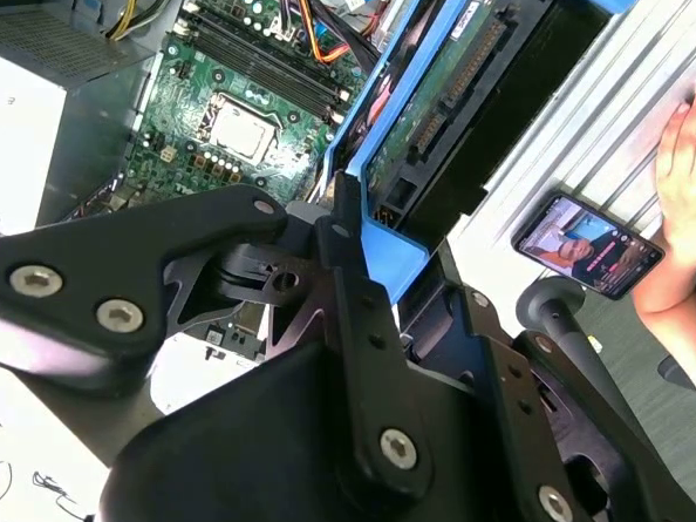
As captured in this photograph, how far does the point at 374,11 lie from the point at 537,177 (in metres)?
0.240

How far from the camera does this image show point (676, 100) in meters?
0.432

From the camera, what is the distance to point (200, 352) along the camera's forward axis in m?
0.378

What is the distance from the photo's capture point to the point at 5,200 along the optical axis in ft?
1.065

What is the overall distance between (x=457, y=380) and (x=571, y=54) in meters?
0.080

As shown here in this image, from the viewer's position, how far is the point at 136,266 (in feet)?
0.247

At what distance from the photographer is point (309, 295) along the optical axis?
0.101m

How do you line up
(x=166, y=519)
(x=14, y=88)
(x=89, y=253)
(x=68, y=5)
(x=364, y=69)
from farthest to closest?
(x=68, y=5) > (x=364, y=69) > (x=14, y=88) > (x=89, y=253) > (x=166, y=519)

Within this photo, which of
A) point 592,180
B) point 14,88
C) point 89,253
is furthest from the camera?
point 592,180

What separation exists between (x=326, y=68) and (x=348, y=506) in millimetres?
396

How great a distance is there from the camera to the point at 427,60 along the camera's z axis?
0.435 ft

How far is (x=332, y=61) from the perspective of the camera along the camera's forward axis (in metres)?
0.401

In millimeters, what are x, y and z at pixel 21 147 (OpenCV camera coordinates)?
(-216, -75, 304)

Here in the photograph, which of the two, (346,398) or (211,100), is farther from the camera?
(211,100)

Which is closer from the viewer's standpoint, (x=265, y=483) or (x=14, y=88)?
(x=265, y=483)

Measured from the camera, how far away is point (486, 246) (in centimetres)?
51.9

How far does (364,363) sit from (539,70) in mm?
83

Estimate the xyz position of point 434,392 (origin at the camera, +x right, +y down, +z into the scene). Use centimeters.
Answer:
(1.6, 2.5, 8.7)

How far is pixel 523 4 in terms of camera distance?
4.12 inches

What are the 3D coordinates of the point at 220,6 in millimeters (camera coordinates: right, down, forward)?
(-106, -213, 383)

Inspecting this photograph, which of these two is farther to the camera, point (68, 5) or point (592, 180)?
point (592, 180)

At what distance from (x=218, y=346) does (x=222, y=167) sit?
0.586 ft

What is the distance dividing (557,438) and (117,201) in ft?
1.466
